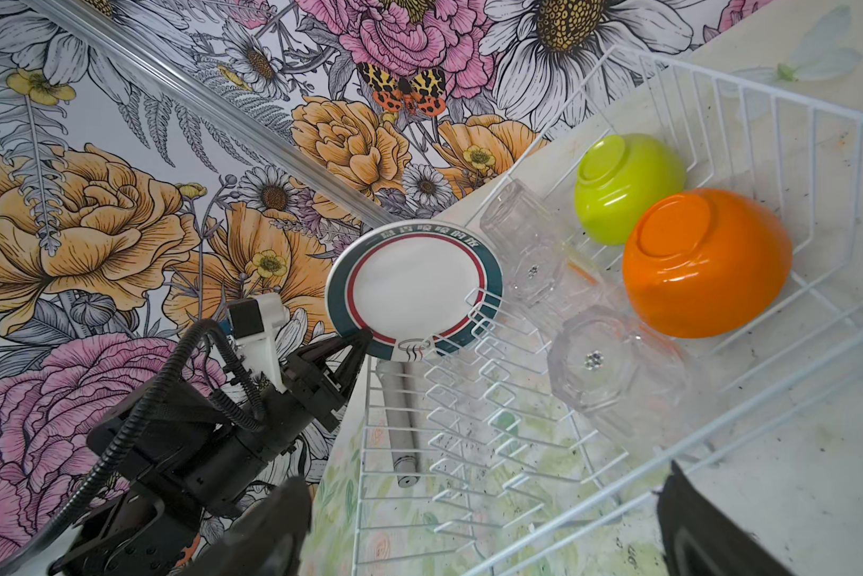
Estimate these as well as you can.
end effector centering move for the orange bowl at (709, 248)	14.3 cm to the right, 1.2 cm up.
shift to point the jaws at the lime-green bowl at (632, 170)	13.9 cm to the right, 3.5 cm up.
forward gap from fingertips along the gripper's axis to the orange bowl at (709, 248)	14.4 cm.
